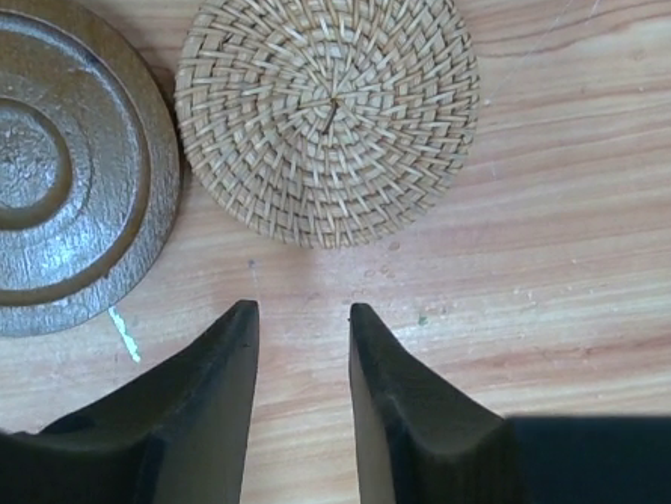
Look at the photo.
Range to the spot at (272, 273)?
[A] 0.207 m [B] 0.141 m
[A] 0.207 m
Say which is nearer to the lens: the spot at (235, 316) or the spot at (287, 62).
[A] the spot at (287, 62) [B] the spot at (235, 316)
[B] the spot at (235, 316)
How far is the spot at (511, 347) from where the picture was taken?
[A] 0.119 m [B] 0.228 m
[B] 0.228 m
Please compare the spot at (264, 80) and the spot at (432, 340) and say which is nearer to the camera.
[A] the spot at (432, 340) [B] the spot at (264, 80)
[B] the spot at (264, 80)
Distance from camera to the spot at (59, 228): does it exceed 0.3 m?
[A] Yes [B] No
[B] No
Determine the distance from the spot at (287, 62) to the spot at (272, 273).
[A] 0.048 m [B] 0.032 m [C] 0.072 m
[C] 0.072 m
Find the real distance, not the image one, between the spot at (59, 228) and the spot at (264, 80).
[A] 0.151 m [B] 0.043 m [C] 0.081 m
[C] 0.081 m
